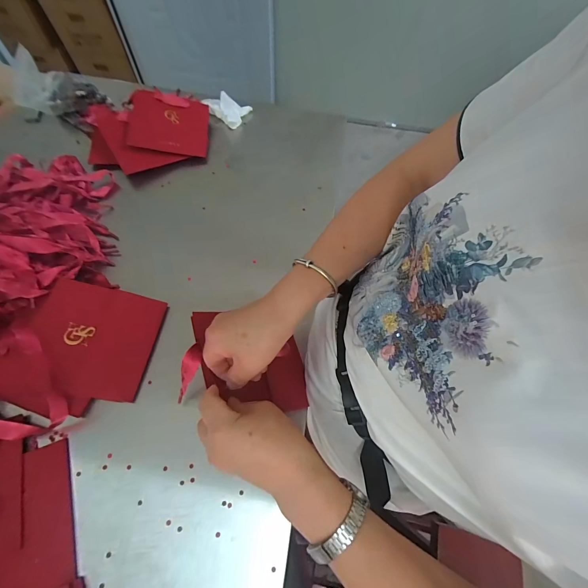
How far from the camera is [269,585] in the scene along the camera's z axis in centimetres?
30.7

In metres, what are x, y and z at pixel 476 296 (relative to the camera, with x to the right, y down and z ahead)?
(0.109, 0.002, 0.175)

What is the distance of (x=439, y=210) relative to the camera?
201mm

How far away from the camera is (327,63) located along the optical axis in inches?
16.78

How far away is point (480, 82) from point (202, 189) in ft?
1.762

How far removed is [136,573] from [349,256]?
0.397m

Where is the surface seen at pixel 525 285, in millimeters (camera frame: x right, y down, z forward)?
(120, -5, 152)

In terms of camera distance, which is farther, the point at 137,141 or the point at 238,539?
the point at 137,141

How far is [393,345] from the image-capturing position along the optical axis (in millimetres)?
237

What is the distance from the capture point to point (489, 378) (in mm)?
156

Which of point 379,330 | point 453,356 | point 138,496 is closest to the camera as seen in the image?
point 453,356

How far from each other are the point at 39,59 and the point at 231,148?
2.194 meters

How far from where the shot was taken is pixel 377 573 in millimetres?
206

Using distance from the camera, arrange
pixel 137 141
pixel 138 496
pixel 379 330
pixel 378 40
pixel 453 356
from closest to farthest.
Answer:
1. pixel 453 356
2. pixel 379 330
3. pixel 138 496
4. pixel 378 40
5. pixel 137 141

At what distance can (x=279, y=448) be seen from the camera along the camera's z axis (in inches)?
9.71

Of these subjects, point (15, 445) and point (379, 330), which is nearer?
point (379, 330)

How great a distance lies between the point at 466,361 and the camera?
0.574 ft

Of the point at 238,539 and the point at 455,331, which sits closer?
the point at 455,331

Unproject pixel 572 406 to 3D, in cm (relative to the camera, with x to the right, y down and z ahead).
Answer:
(11.9, 4.8, 12.6)

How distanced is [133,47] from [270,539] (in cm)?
227.5

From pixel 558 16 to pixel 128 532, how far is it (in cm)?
88.5

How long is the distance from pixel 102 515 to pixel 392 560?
30.9 cm

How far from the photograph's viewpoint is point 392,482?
0.993 ft
